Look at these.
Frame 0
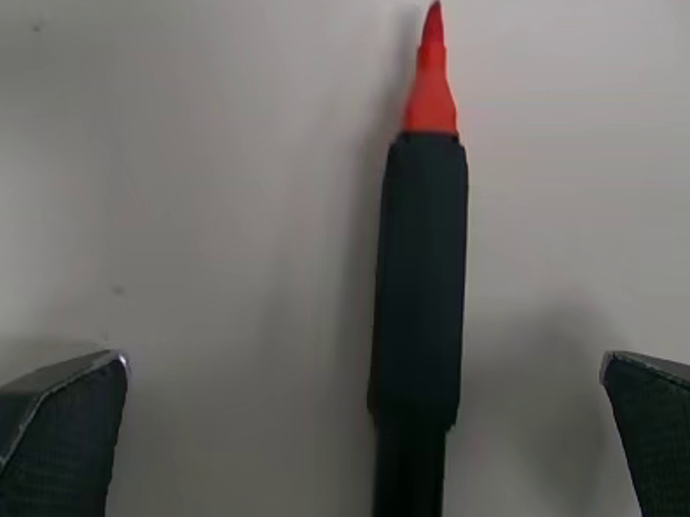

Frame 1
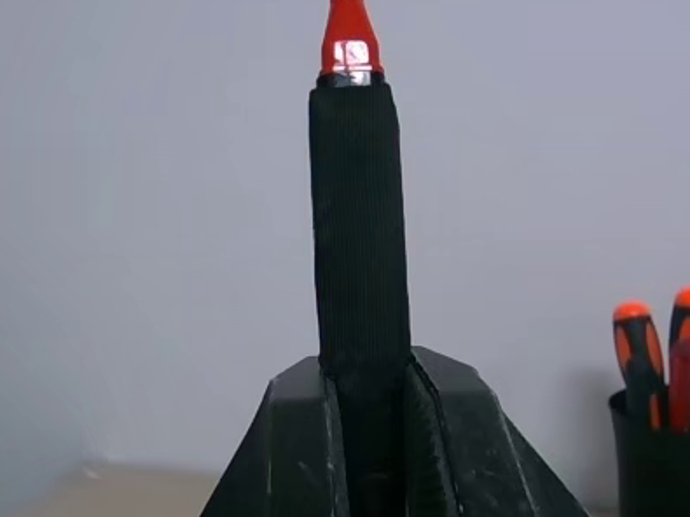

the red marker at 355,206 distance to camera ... 3.8in
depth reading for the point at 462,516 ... 2.4in
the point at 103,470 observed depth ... 23.3in
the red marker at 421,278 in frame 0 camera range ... 4.0in
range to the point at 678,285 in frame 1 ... 17.9in
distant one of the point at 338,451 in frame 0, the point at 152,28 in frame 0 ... The point at 152,28 in frame 0
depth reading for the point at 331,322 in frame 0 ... 4.1in
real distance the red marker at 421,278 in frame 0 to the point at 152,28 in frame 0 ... 2.5in
